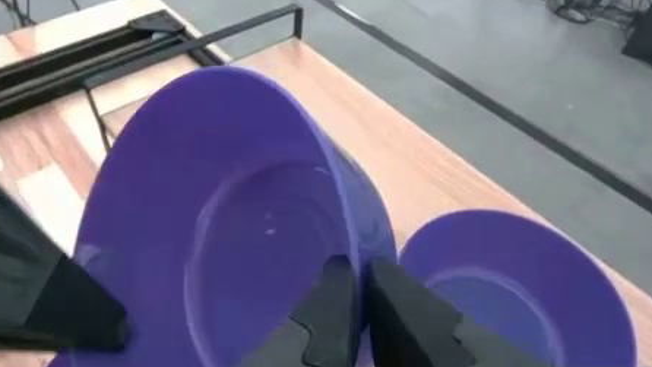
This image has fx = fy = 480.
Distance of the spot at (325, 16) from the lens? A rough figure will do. 264 cm
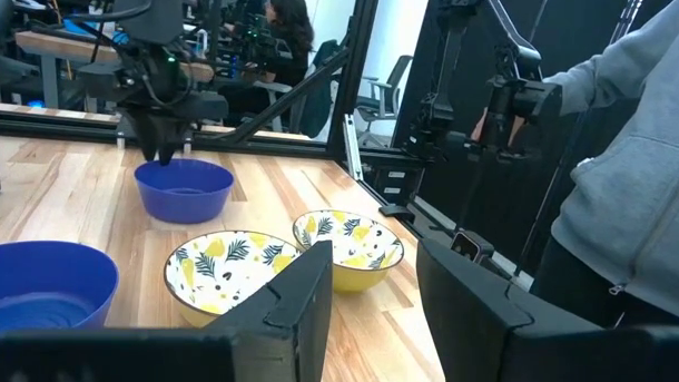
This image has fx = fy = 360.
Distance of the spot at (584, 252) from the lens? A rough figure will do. 62 cm
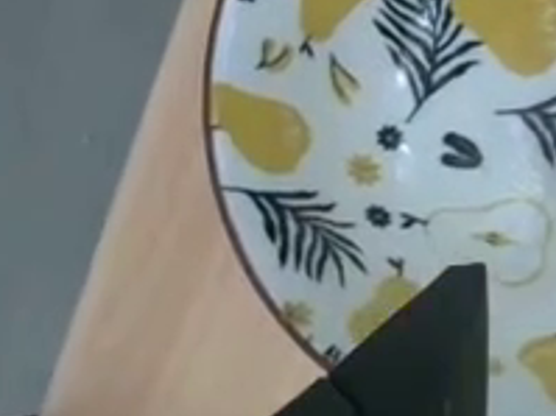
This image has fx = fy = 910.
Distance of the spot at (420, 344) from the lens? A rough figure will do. 8 cm
